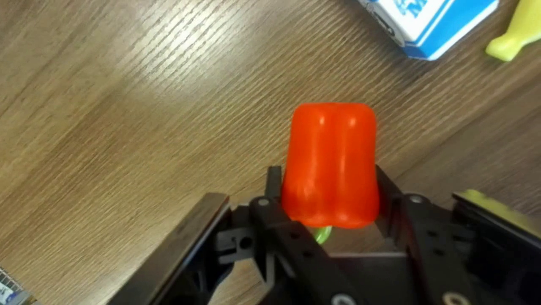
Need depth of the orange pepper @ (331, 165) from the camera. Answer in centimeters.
Relative to the camera, the orange pepper @ (331, 165) sits at a depth of 14.1 cm.
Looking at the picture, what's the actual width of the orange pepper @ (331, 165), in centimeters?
To fit around the orange pepper @ (331, 165), the fingers should spread 4.2 cm.
